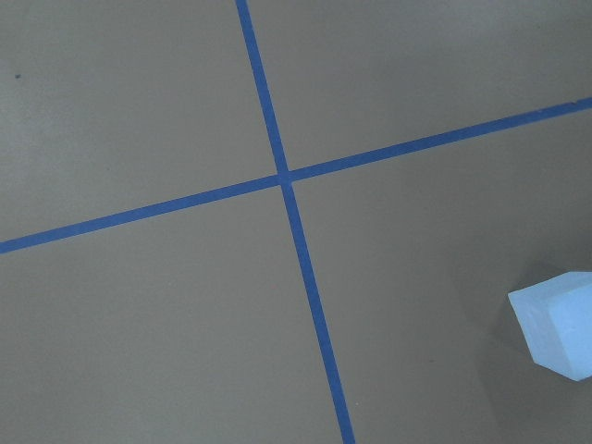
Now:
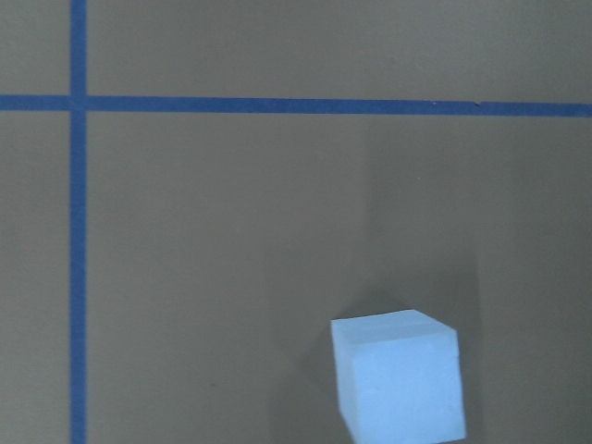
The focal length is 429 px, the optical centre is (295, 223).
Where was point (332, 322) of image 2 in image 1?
[509, 294]
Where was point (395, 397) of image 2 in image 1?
[590, 330]
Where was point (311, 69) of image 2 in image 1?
[440, 111]
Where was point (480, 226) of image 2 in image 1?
out of view
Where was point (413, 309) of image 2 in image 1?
[570, 271]
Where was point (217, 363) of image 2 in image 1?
[428, 345]
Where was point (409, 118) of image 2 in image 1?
[524, 127]
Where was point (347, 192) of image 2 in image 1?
[492, 193]
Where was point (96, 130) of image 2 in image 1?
[302, 194]
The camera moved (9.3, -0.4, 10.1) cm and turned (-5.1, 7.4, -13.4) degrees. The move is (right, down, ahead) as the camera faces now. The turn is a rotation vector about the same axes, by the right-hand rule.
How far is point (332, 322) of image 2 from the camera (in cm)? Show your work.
Match in image 1: (509, 294)
Lens distortion: small
With the camera's turn undone = (509, 294) rotated by (5.1, -7.4, 13.4) degrees = (425, 291)
Shift in x = 425 - 332 = 93 px
Pixels from centre = 425 - 295 = 130 px
Depth = (focal length * move right - pixels from centre * move ahead) / shift = (429 * 9.3 - 130 * 10.1) / 93 = (3989.7 - 1313) / 93 = 2676.7 / 93 = 28.8 cm
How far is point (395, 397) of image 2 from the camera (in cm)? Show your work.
Match in image 1: (590, 330)
Lens distortion: small
With the camera's turn undone = (590, 330) rotated by (5.1, -7.4, 13.4) degrees = (485, 337)
Shift in x = 485 - 395 = 90 px
Pixels from centre = 485 - 295 = 190 px
Depth = (focal length * move right - pixels from centre * move ahead) / shift = (429 * 9.3 - 190 * 10.1) / 90 = (3989.7 - 1919) / 90 = 2070.7 / 90 = 23.0 cm
